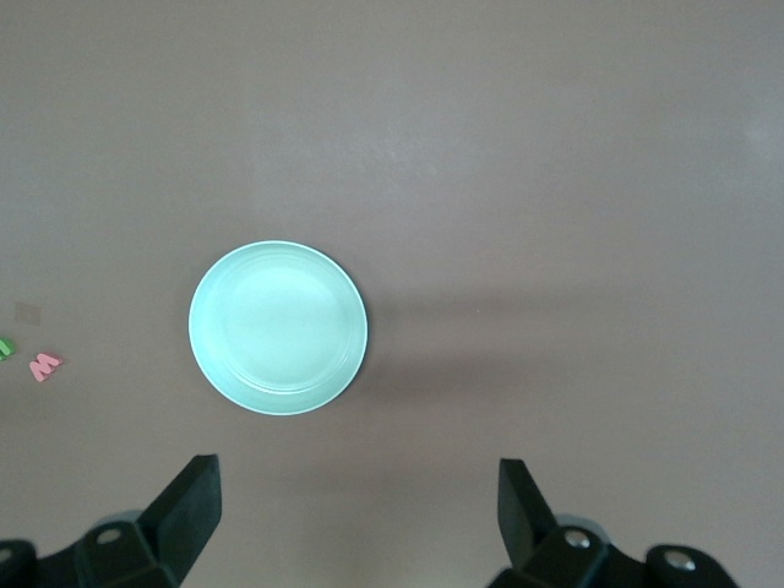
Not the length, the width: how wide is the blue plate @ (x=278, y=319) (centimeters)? Close to 19.9 cm.
